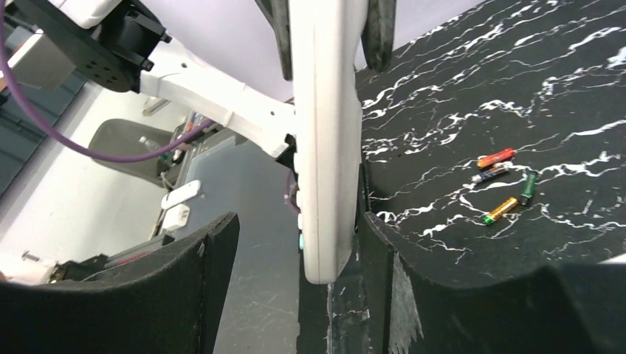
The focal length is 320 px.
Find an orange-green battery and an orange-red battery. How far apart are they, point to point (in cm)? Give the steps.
Orange-green battery: at (503, 209), depth: about 36.6 cm
Orange-red battery: at (500, 156), depth: about 39.9 cm
Gap across the image: about 6.6 cm
Depth gap = 39.9 - 36.6 = 3.3 cm
Straight-line distance = sqrt(gap across the image^2 + depth gap^2) = sqrt(6.6^2 + 3.3^2) = 7.4 cm
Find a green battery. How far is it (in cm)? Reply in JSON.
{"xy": [531, 178], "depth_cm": 36.5}
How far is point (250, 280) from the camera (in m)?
0.549
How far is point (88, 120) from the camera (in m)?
2.067
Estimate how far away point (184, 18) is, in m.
0.623
